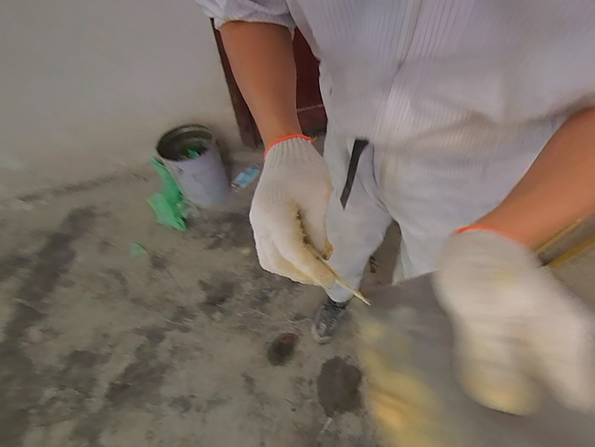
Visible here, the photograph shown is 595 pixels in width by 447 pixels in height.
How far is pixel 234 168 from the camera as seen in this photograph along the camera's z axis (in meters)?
1.634

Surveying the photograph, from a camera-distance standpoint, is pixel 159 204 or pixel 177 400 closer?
pixel 177 400

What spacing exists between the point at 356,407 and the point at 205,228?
1.078 meters

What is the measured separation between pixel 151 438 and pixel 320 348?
681 mm

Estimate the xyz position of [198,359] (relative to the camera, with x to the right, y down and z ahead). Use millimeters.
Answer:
(-406, 557, 1136)

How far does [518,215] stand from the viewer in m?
0.233

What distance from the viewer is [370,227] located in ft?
2.196

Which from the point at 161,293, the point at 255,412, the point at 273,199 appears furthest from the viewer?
the point at 161,293

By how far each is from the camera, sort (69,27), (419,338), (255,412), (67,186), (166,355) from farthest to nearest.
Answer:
1. (67,186)
2. (166,355)
3. (255,412)
4. (69,27)
5. (419,338)

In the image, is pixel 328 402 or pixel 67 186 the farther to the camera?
pixel 67 186

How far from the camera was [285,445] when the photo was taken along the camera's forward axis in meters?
0.954

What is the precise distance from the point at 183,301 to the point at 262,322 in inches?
15.38

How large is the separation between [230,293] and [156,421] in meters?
0.534

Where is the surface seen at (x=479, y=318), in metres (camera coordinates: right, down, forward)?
(0.116, 0.060, 0.176)

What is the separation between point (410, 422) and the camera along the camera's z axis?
16.3cm

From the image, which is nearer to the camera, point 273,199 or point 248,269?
point 273,199

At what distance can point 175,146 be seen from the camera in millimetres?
1416

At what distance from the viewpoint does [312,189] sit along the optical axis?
0.251 m

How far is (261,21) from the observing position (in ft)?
1.122

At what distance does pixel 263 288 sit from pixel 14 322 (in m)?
1.029

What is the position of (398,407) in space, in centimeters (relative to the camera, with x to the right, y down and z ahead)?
(6.2, 11.3, 17.0)

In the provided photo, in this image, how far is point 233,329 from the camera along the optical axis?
46.44 inches

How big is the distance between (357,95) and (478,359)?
0.302 m
